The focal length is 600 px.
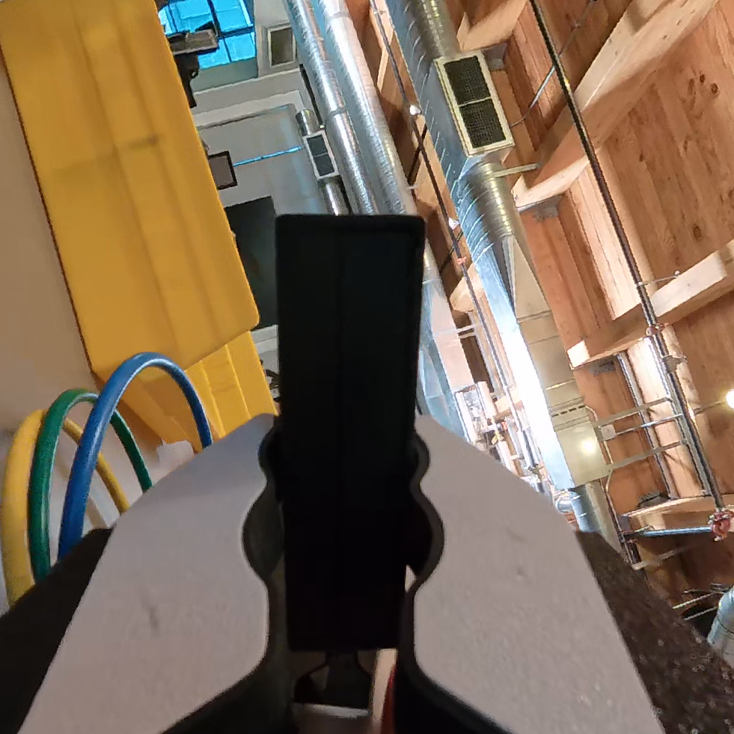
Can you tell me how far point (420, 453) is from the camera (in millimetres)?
111

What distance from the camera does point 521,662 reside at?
6.8 cm

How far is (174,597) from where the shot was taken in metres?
0.07

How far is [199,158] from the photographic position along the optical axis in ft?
1.29

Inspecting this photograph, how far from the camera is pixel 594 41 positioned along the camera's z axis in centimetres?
415.3

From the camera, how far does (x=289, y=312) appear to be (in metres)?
0.10

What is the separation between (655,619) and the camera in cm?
7.5
